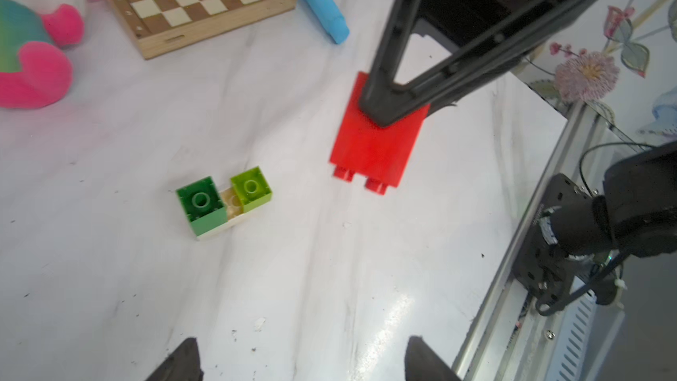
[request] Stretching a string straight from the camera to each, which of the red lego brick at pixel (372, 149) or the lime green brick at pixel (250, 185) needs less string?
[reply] the red lego brick
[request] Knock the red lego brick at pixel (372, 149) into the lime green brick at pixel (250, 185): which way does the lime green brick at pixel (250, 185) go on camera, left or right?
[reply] left
